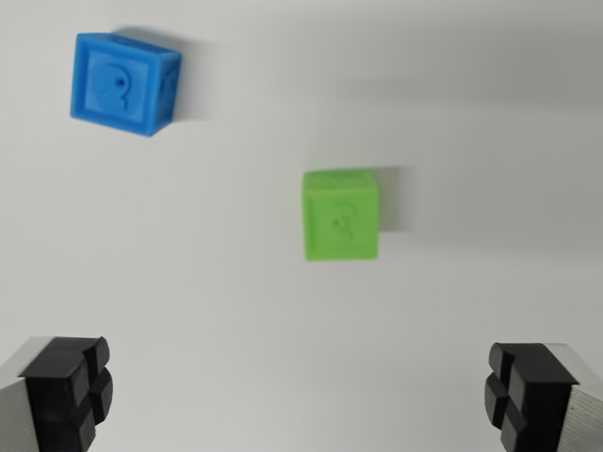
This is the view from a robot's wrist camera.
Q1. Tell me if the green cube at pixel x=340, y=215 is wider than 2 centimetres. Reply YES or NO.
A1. YES

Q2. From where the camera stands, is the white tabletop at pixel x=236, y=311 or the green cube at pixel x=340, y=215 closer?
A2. green cube

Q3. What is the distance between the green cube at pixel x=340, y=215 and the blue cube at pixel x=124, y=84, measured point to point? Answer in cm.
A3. 16.6

